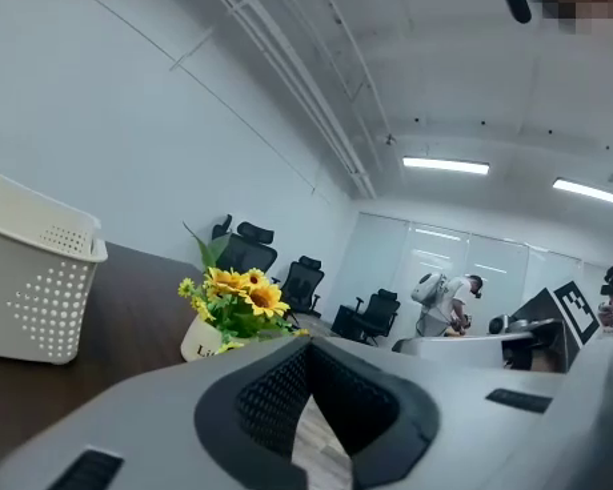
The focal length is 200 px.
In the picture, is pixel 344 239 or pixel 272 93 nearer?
pixel 272 93

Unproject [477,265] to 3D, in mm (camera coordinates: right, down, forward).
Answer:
(2844, 382, 2735)

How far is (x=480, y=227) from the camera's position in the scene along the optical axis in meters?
2.820

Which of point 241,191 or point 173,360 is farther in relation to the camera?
point 241,191

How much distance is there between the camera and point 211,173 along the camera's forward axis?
181.0 cm

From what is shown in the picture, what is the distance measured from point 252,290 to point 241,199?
6.739ft

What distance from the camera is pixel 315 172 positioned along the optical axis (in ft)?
10.011

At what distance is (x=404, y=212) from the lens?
3556 mm

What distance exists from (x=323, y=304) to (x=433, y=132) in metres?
3.615

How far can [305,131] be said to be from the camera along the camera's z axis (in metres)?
2.659

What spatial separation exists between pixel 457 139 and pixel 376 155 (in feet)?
4.585

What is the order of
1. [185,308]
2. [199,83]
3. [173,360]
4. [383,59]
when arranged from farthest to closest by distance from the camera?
[383,59] > [199,83] > [185,308] > [173,360]

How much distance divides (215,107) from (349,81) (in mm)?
2104

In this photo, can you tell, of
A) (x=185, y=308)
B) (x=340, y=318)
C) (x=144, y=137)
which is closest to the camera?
(x=185, y=308)

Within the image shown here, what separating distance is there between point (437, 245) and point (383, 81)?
9.192ft

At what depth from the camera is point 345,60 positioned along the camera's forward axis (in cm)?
213.9

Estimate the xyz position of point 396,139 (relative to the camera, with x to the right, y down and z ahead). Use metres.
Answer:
(1.505, -1.772, 2.931)

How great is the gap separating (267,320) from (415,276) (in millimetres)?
3519

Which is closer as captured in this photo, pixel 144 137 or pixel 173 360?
pixel 173 360

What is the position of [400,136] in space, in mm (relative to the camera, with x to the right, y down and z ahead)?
(1544, -1783, 2850)

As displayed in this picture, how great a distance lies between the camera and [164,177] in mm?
1487

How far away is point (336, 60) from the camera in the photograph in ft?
7.149

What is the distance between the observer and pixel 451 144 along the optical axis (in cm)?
267.7
